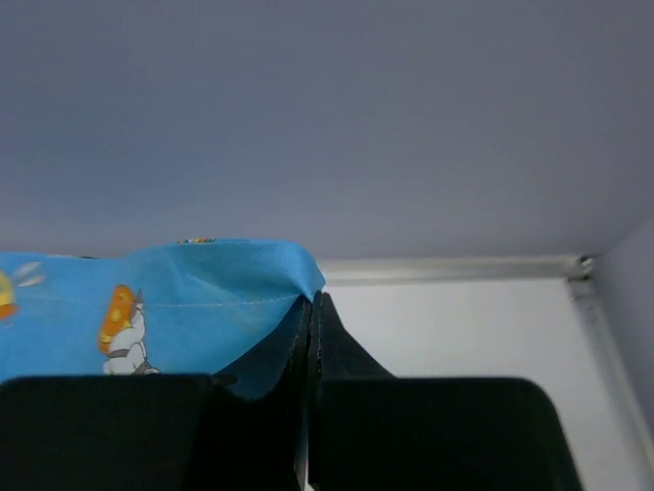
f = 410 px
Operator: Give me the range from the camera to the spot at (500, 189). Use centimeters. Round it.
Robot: About 44 centimeters.
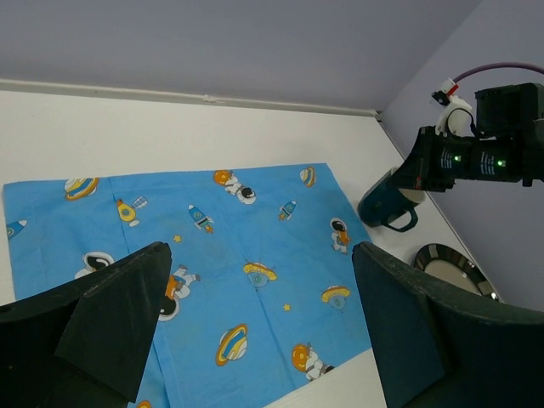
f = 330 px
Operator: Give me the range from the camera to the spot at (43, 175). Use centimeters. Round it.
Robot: About 44 centimeters.
